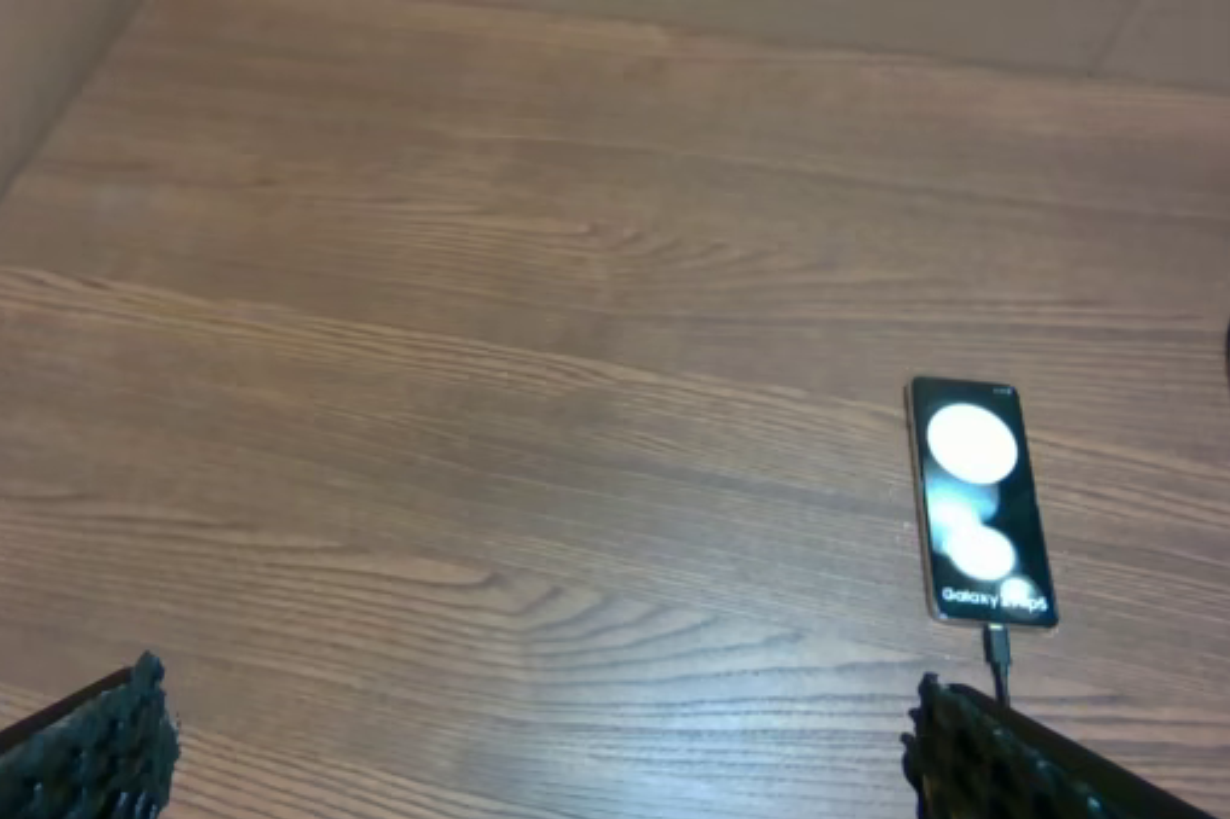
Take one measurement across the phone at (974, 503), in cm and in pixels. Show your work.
True span ≈ 7.5 cm
Edge pixels: (918, 509), (1036, 497)
Apparent span = √((1036 - 918)² + (509 - 497)²) = 119 px
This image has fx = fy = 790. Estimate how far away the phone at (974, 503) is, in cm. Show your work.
Distance = focal length · true span / apparent span = 790 · 7.5 / 119 = 49.8 cm
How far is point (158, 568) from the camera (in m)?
0.476
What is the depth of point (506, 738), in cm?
42.8
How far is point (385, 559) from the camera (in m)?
0.477
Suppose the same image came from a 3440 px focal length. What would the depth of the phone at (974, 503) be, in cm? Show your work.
Distance = focal length · true span / apparent span = 3440 · 7.5 / 119 = 216.8 cm
